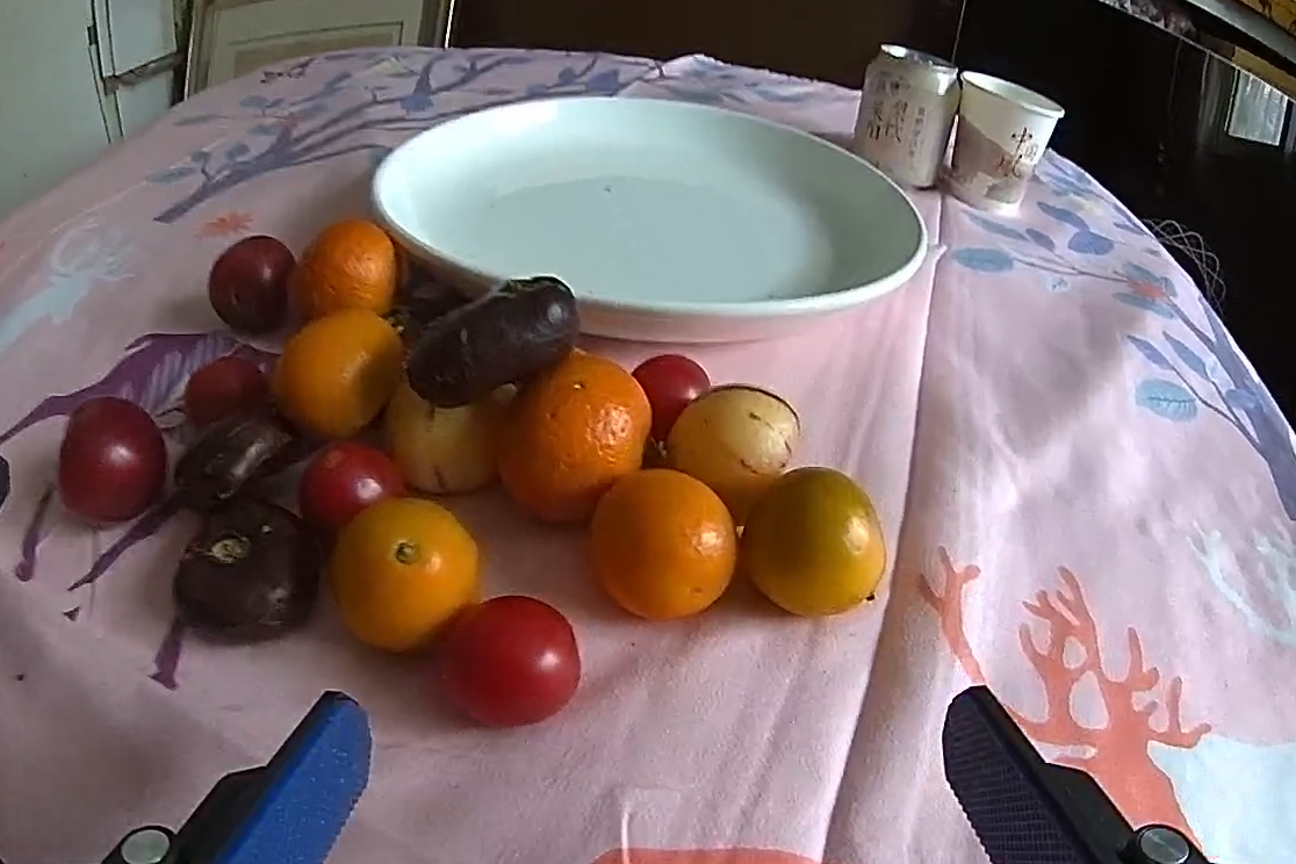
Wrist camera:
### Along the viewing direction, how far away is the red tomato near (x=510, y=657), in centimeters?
14.7 centimeters

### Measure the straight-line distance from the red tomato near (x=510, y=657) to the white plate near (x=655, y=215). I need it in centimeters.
26.2 centimeters

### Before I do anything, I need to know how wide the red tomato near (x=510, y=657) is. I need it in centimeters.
3.1 centimeters

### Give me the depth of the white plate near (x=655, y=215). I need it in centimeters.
34.0 centimeters

